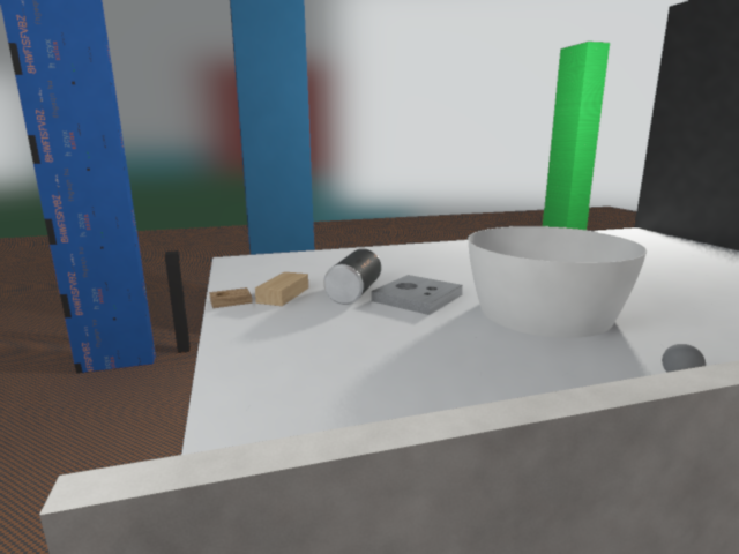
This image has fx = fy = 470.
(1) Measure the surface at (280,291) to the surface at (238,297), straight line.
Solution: 2.7 inches
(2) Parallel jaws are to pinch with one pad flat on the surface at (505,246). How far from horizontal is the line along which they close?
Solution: 11 degrees
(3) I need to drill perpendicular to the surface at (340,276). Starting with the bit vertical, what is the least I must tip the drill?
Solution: 90 degrees
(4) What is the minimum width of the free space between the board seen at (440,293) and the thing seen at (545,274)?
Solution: 1.4 inches
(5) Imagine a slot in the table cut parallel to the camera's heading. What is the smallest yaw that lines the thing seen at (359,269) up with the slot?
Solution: 16 degrees
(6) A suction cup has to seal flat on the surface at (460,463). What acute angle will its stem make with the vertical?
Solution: 90 degrees
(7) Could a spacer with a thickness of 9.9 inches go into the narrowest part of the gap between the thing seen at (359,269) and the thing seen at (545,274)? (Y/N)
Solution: N
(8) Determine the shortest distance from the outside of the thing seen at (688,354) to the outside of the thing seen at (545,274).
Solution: 3.6 inches
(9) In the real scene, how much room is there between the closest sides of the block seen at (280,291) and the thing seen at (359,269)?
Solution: 2.1 inches
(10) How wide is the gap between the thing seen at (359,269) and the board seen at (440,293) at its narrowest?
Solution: 0.3 inches
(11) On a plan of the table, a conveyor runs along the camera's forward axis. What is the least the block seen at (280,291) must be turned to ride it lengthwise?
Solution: 18 degrees
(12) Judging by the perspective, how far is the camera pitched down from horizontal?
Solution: 17 degrees
